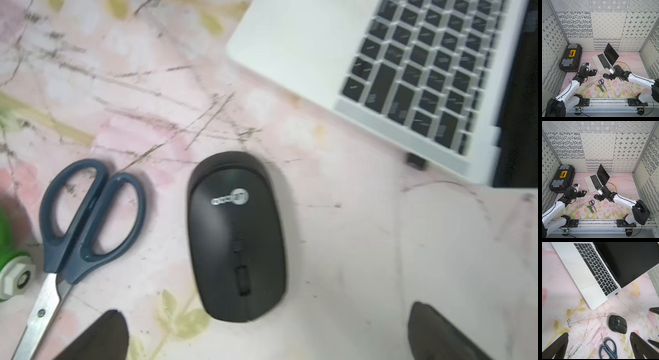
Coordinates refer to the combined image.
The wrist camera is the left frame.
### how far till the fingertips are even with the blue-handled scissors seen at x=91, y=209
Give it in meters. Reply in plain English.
The remaining forward travel before the fingers are even with the blue-handled scissors seen at x=91, y=209 is 0.098 metres.

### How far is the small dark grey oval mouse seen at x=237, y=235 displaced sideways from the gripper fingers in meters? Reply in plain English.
Lining my fingers up with the small dark grey oval mouse seen at x=237, y=235 takes a sideways move of 0.018 metres left.

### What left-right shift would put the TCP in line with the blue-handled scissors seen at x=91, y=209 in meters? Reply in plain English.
To be in line with the blue-handled scissors seen at x=91, y=209, the fingertips should slide 0.115 metres left.

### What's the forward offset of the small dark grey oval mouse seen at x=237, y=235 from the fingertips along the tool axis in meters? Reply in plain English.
To be level with the small dark grey oval mouse seen at x=237, y=235, the gripper must still advance 0.079 metres.

